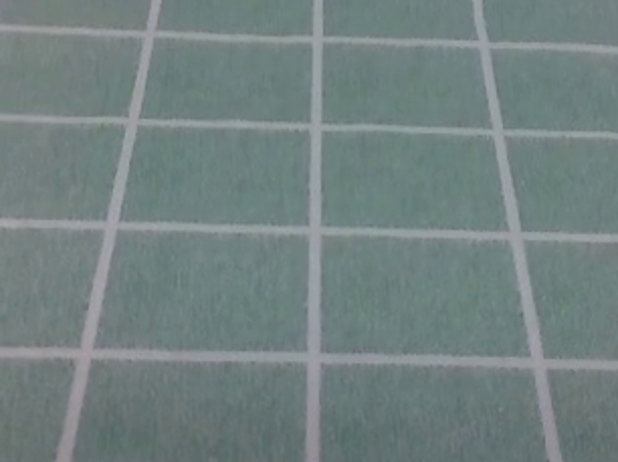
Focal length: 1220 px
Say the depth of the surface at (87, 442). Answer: 0.245 m
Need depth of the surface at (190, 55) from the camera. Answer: 0.345 m
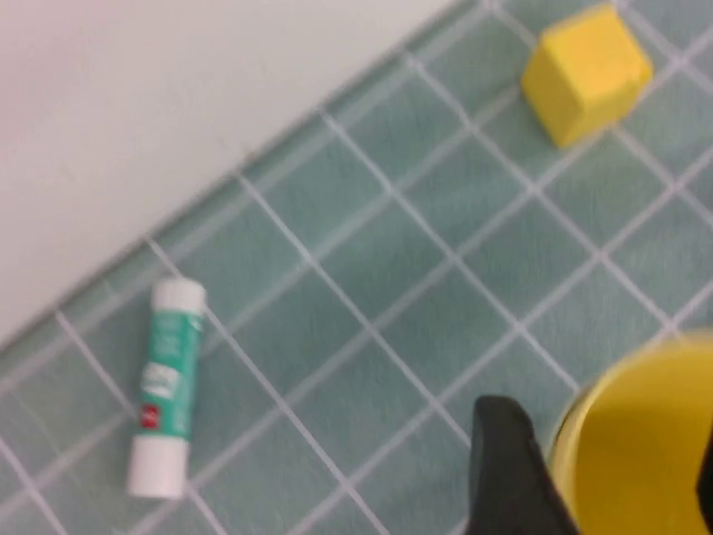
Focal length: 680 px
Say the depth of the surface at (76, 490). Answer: 0.280 m
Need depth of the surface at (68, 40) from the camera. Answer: 0.208 m
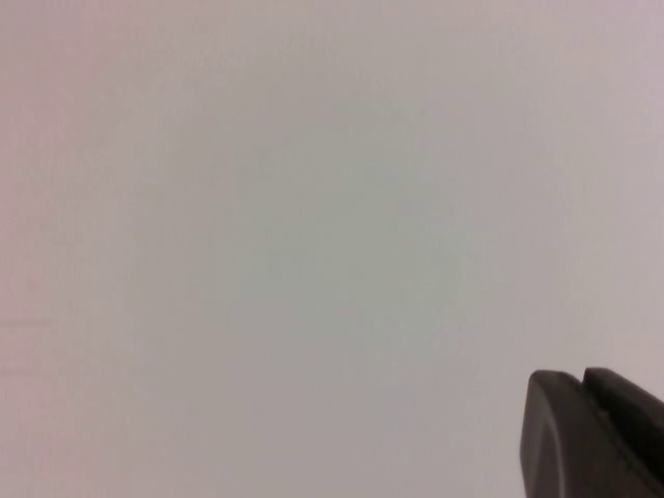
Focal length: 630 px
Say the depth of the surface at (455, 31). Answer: 0.344 m
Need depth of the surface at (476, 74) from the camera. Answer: 0.346 m
